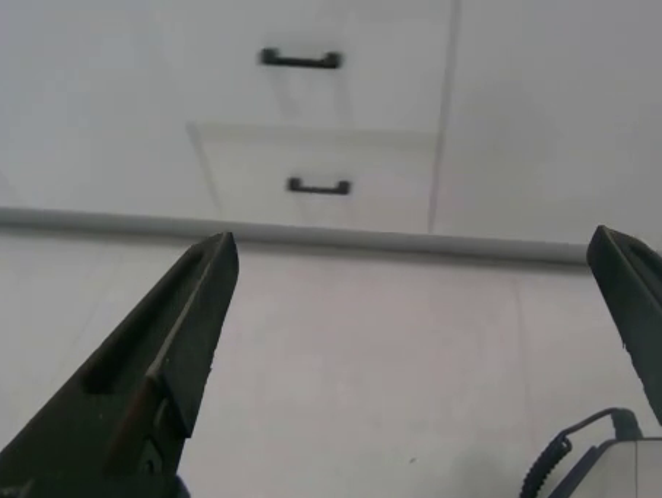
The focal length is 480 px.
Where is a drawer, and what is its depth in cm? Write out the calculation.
Location: (376, 94)
Edges: (169, 65), (445, 65)
Span in pixels = 445 − 169 = 276 px
Real span ≈ 36.0 cm
Distance = focal length × real span / span in pixels = 480 × 36.0 / 276 = 62.6 cm
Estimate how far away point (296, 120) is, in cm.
67.1
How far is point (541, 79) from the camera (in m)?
0.607
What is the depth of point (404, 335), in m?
0.826
